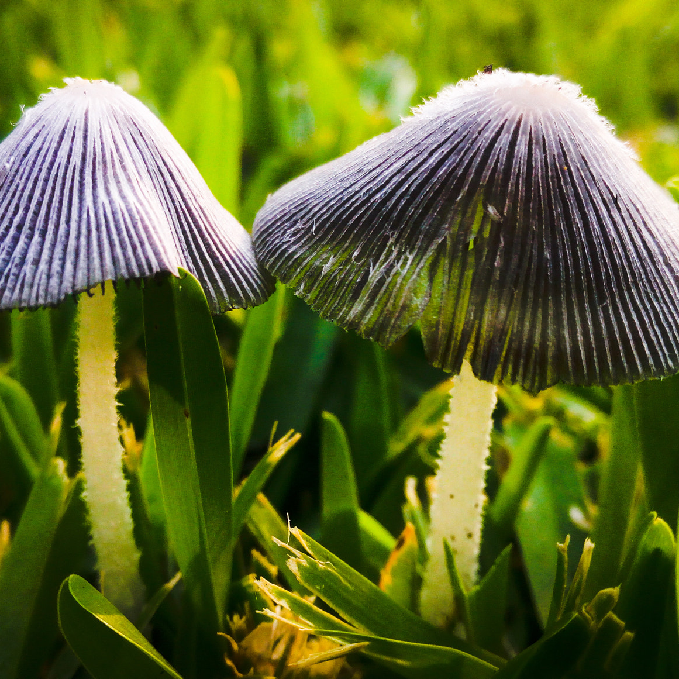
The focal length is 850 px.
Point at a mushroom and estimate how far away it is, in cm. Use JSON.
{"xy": [503, 264], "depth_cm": 5.2}
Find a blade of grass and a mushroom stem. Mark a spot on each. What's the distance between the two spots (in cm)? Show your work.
Blade of grass: pixel (192, 436), depth ≈ 5.9 cm
Mushroom stem: pixel (104, 453), depth ≈ 6.1 cm
Difference across the image ≈ 0.7 cm
Depth difference = 6.1 - 5.9 = 0.2 cm
Distance = √(difference across the image² + depth difference²) = √(0.7² + 0.2²) = 0.7 cm
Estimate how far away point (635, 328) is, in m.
0.052
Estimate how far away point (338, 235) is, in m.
0.057
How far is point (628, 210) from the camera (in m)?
0.054
